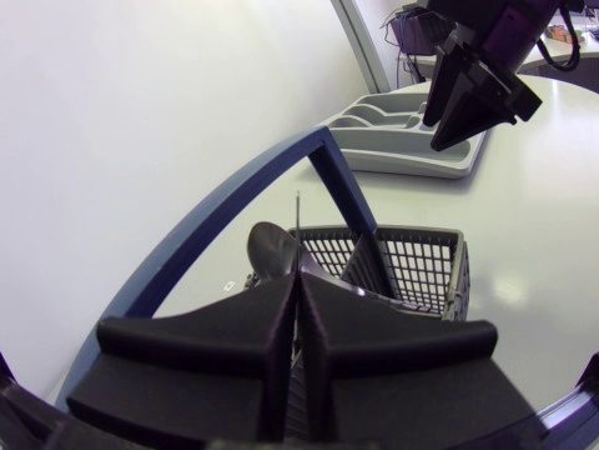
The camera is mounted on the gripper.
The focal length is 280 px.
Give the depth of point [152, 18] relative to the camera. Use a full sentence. In camera coordinates, point [152, 18] has a depth of 50.0 cm.
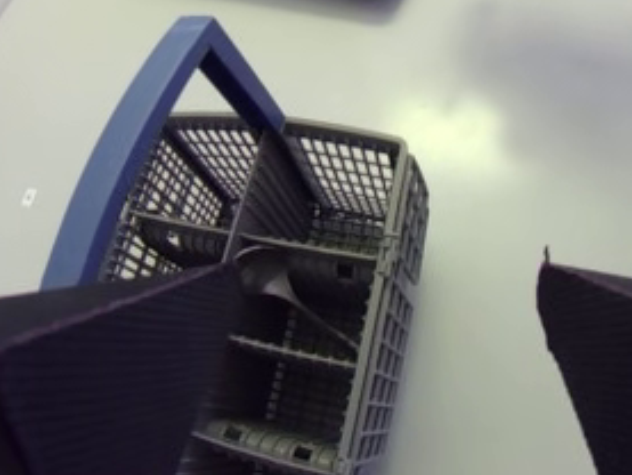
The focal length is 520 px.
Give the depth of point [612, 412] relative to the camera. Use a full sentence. In camera coordinates, point [612, 412] has a depth of 7.5 cm.
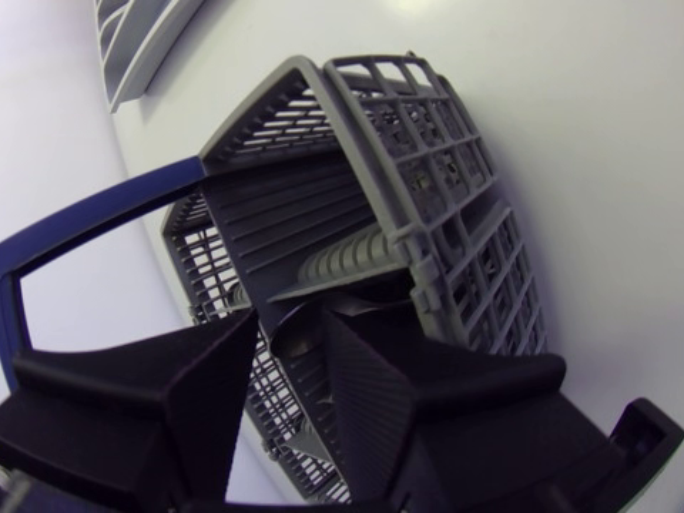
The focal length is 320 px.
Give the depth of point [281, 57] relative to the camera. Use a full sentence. In camera coordinates, point [281, 57] has a depth of 21.2 cm.
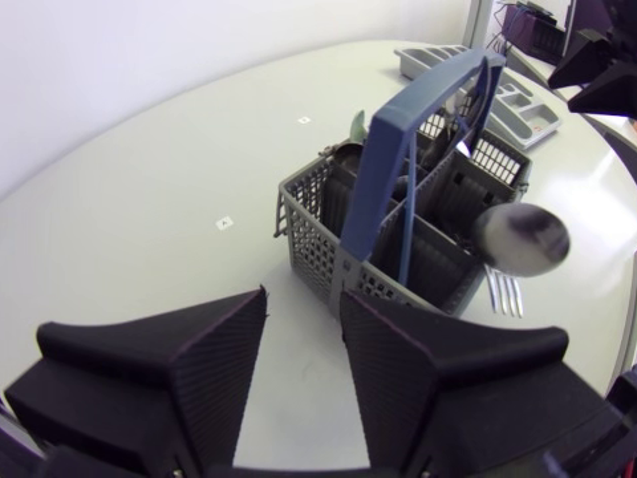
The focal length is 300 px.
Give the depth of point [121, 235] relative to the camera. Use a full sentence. In camera coordinates, point [121, 235] has a depth of 32.2 cm.
